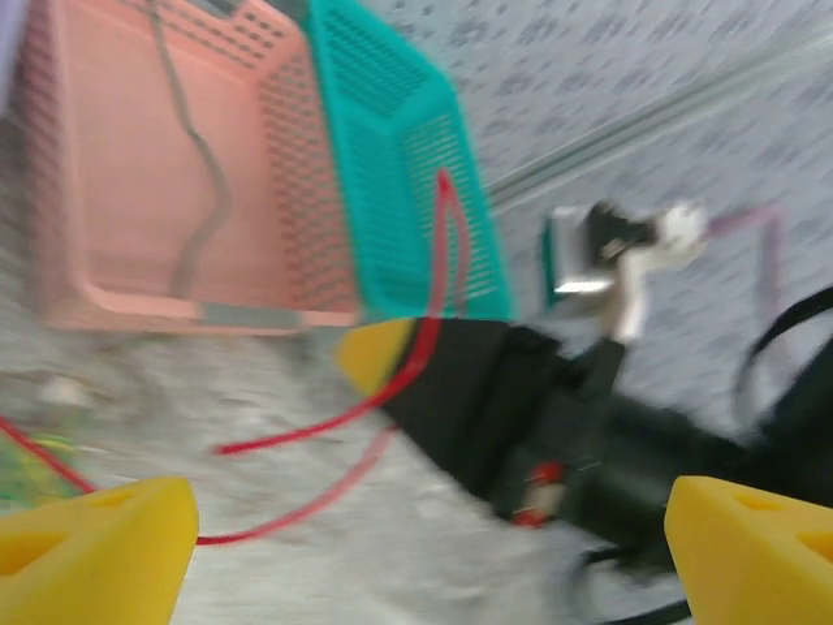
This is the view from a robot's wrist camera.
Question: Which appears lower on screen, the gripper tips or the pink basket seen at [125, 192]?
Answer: The gripper tips.

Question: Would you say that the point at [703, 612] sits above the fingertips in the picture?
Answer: No.

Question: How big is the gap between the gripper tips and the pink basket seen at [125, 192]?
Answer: 37.7cm.

